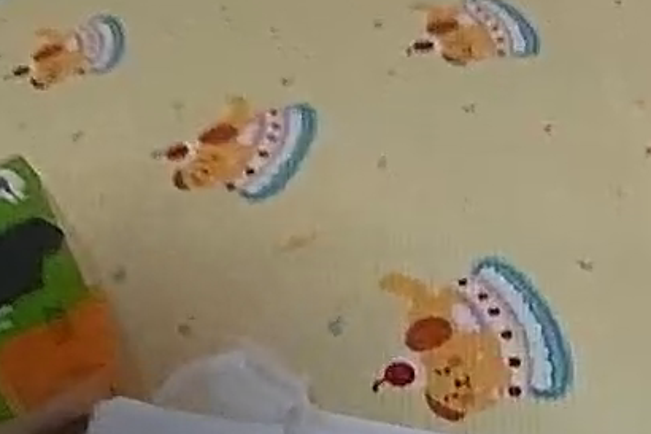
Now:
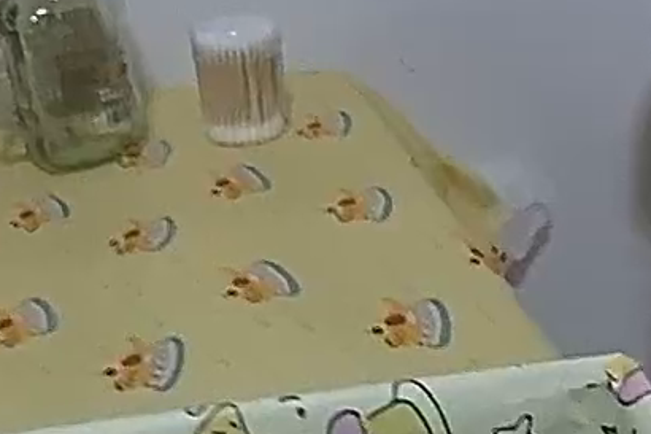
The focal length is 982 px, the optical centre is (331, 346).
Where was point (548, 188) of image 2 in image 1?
out of view
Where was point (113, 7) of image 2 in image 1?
out of view
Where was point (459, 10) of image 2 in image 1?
out of view
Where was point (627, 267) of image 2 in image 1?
out of view
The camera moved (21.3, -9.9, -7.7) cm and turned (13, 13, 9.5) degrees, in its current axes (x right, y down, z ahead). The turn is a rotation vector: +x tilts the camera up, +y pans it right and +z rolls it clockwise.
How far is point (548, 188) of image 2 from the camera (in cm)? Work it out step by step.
Match in image 1: out of view, so can't triangulate
Depth by eye ~ 83.4 cm
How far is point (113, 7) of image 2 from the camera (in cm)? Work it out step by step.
Match in image 1: out of view, so can't triangulate
Depth by eye ~ 55.6 cm
